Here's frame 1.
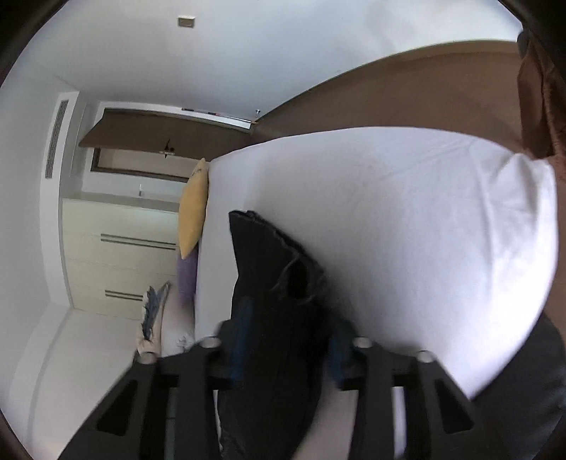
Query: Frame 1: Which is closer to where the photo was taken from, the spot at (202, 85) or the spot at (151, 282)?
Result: spot at (202, 85)
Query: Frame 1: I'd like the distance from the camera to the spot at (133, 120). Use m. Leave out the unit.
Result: 1.95
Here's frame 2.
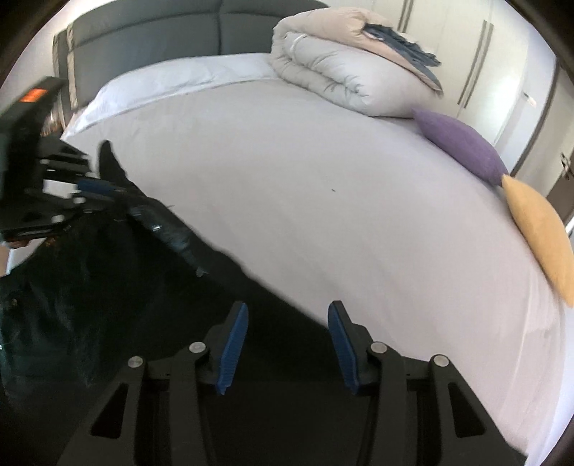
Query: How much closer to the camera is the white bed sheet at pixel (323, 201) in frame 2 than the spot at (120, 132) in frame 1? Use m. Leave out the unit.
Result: 1.63
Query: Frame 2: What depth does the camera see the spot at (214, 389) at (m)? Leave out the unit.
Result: 0.06
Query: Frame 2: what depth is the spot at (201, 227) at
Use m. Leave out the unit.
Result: 0.23
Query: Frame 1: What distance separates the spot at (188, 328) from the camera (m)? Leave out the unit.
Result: 1.03
